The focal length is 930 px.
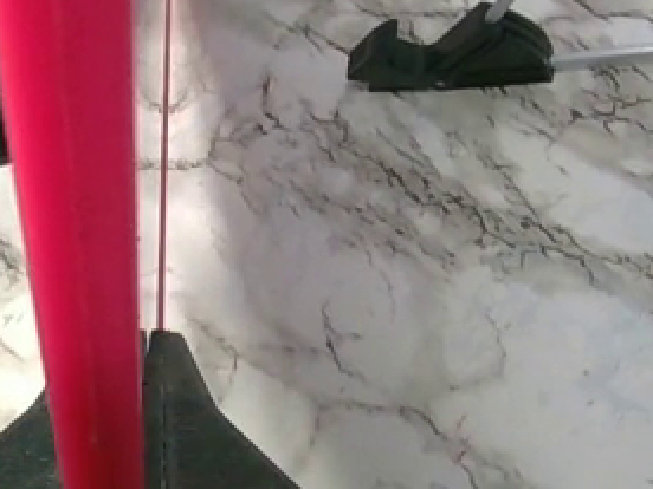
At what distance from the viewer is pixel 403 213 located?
14.01 inches

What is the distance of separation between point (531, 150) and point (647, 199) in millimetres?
43

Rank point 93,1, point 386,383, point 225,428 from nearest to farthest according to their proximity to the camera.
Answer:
point 93,1 < point 225,428 < point 386,383

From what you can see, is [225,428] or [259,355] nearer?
[225,428]

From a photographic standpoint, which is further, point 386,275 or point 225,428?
point 386,275

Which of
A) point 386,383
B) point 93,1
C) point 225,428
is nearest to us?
point 93,1

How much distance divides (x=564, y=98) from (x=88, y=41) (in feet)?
1.044

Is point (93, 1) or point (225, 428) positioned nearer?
point (93, 1)

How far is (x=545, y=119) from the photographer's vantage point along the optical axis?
35.0cm

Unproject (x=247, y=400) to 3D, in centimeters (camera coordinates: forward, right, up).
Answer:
(35.0, -3.0, -5.9)

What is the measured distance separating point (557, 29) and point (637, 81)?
37mm

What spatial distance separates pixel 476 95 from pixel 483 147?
0.023 m

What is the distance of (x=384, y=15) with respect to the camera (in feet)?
1.289

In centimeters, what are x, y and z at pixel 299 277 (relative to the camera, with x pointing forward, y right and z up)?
(36.1, -1.1, -1.3)

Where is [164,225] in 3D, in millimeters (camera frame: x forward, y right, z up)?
(395, -70, 8)

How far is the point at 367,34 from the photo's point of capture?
380 millimetres

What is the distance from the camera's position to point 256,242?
375 millimetres

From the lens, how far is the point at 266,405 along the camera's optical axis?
346 mm

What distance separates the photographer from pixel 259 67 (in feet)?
1.337

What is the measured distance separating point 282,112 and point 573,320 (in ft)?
0.483

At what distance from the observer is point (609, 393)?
307 millimetres

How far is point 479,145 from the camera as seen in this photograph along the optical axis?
35.5 cm

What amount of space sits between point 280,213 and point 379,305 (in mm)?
59
